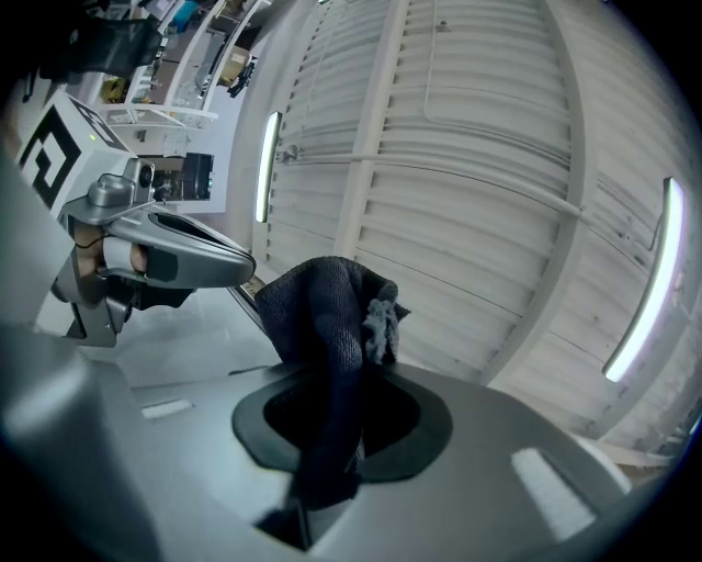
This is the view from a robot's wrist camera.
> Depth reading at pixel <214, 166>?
Looks like 4.17 m.
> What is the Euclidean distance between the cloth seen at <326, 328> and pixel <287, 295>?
Around 0.03 m.
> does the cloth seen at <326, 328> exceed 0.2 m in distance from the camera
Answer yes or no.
no
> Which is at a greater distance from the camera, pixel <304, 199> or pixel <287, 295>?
Pixel <304, 199> sits farther back.
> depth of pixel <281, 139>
Estimated at 1.60 m.
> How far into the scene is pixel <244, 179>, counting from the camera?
1.86 m from the camera.
